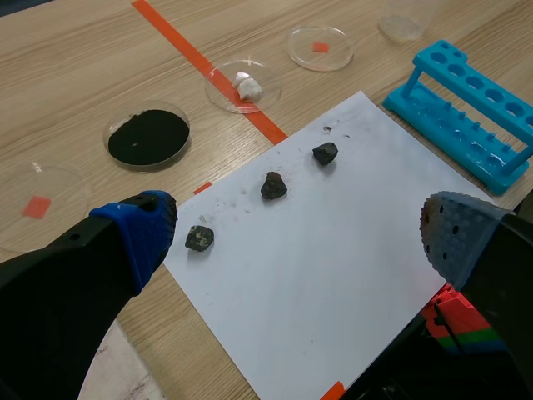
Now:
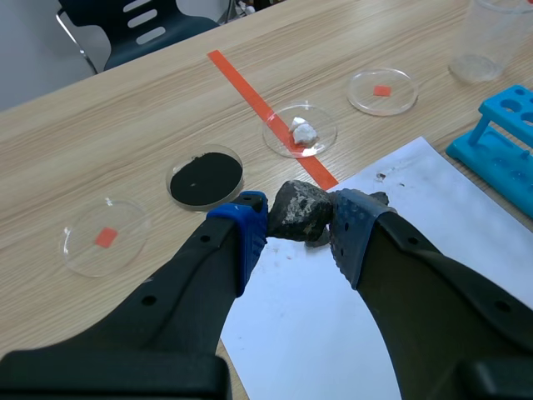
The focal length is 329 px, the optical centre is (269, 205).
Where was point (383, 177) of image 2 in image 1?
[329, 129]
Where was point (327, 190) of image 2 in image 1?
[277, 145]
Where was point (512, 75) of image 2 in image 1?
[431, 36]
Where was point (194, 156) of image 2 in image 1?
[132, 114]
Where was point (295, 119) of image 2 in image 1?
[238, 74]
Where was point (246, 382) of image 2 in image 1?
[219, 333]
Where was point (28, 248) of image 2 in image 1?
out of view
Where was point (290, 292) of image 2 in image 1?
[252, 243]
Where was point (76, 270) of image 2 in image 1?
[4, 246]
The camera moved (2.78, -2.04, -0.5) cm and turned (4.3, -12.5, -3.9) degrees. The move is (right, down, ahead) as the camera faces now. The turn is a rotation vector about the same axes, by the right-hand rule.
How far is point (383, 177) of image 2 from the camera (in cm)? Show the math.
In image 1: (329, 129)
Lens distortion: small
With the camera's turn undone = (329, 129) rotated by (-4.3, 12.5, 3.9) degrees = (411, 157)
Shift in x = 411 - 383 = 28 px
Pixels from centre = 411 - 269 = 142 px
Depth = (focal length * move right - pixels from centre * move ahead) / shift = (329 * 2.78 - 142 * (-0.5)) / 28 = (914.62 - (-71)) / 28 = 985.62 / 28 = 35.2 cm
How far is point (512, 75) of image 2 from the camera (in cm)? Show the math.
In image 1: (431, 36)
Lens distortion: small
With the camera's turn undone = (431, 36) rotated by (-4.3, 12.5, 3.9) degrees = (536, 59)
Shift in x = 536 - 512 = 24 px
Pixels from centre = 536 - 269 = 267 px
Depth = (focal length * move right - pixels from centre * move ahead) / shift = (329 * 2.78 - 267 * (-0.5)) / 24 = (914.62 - (-133.5)) / 24 = 1048.12 / 24 = 43.7 cm
